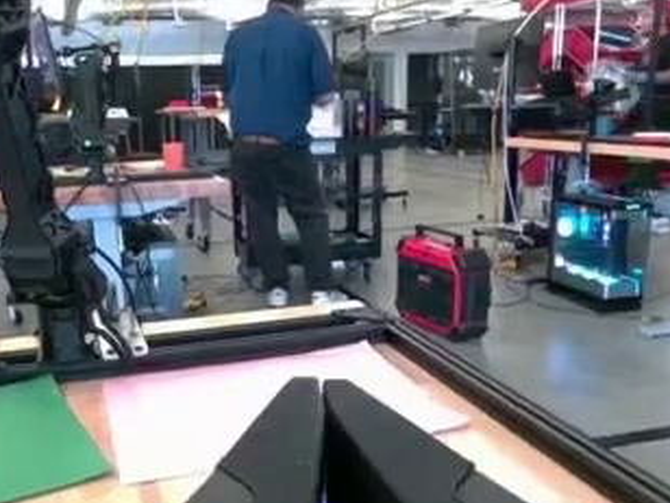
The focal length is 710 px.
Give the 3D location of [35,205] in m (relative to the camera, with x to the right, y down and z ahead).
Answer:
(-0.286, -0.044, 0.651)

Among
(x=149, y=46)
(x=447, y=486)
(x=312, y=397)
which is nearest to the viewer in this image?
(x=447, y=486)

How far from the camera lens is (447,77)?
514.1 centimetres

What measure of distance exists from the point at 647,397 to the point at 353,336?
2303 millimetres

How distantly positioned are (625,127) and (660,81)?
269 mm

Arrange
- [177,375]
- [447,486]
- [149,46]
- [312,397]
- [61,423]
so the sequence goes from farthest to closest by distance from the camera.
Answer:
[149,46] > [177,375] > [61,423] > [312,397] > [447,486]

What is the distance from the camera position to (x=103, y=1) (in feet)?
15.52

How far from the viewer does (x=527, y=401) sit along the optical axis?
2.174 ft

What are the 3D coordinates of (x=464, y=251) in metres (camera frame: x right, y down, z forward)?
(0.595, 0.006, 3.422)

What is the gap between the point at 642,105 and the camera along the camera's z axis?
3701 mm

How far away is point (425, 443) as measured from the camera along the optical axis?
0.268 ft

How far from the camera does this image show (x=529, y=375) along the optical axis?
3.01 m

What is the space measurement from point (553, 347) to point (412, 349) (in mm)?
2692

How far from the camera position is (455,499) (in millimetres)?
68

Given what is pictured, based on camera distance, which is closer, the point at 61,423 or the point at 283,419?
the point at 283,419

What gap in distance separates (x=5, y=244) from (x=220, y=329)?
11.58 inches

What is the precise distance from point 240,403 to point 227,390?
0.119 ft

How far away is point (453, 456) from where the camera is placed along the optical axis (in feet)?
0.26

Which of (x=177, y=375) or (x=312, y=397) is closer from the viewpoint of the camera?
(x=312, y=397)

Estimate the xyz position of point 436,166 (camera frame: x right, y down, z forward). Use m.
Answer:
(0.726, -0.618, 5.398)

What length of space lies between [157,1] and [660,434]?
403.8 cm

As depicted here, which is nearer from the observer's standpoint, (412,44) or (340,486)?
(340,486)

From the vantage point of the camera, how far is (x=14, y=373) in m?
0.72
